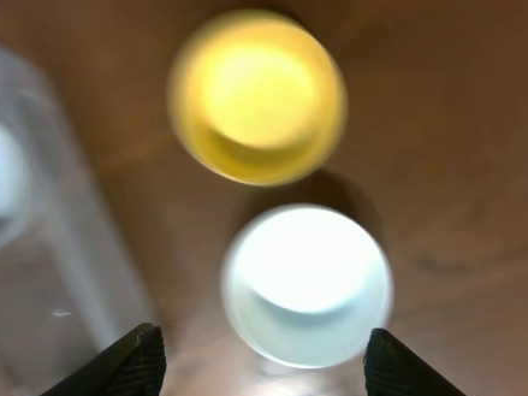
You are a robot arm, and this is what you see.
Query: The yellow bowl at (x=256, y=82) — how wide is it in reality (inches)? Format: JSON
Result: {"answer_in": 6.0}
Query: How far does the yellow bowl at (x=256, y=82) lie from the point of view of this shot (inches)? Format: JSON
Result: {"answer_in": 12.8}
